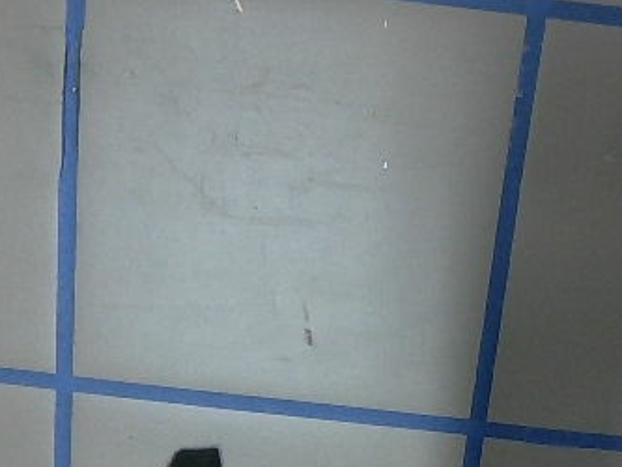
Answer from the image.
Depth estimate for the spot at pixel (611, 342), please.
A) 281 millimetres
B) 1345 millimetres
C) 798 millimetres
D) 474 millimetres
D
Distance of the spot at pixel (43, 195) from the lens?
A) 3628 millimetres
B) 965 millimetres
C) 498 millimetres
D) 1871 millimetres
C
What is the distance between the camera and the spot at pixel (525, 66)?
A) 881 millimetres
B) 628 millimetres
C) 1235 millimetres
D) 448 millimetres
D
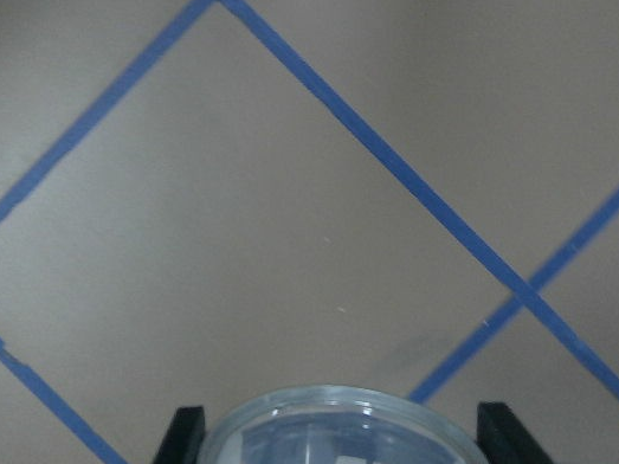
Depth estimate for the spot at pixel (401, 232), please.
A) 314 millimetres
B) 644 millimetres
A
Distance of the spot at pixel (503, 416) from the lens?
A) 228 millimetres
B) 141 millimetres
B
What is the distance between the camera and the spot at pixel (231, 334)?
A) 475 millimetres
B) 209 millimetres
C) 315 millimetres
C
